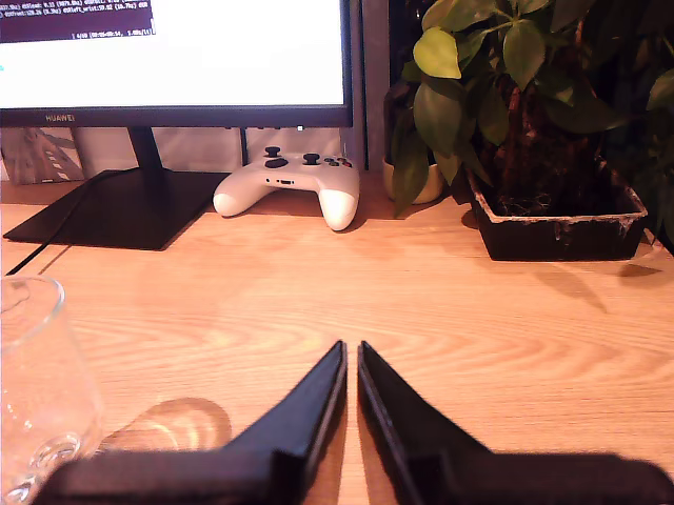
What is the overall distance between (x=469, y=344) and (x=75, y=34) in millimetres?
413

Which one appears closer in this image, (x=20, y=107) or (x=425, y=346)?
(x=425, y=346)

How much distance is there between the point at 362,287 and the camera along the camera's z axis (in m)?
0.387

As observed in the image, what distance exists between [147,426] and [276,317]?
0.115 m

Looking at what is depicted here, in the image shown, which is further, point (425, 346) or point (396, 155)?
point (396, 155)

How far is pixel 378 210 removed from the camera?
505 millimetres

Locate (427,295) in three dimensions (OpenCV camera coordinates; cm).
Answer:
(6.5, 3.3, 37.3)

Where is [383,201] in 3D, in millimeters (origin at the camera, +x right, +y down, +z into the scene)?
(45, -56, 524)

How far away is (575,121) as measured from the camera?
1.215 ft

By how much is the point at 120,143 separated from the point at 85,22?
0.236m

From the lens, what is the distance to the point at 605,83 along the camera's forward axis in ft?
1.255

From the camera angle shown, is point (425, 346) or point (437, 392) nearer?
point (437, 392)

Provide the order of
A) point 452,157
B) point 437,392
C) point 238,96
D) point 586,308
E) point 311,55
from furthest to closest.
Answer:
1. point 452,157
2. point 238,96
3. point 311,55
4. point 586,308
5. point 437,392

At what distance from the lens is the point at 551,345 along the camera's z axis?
1.036 ft

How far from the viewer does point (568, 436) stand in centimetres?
25.6

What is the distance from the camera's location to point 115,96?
43.7 centimetres

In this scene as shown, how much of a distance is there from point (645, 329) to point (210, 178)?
0.484 m

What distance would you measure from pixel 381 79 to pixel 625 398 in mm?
418

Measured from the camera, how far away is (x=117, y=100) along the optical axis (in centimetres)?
43.9

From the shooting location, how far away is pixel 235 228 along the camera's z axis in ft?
1.608

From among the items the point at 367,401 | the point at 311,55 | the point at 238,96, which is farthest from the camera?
the point at 238,96

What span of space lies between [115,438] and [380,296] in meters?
0.202

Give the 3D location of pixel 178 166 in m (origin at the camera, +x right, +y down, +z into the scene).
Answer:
(-0.218, -0.114, 0.636)
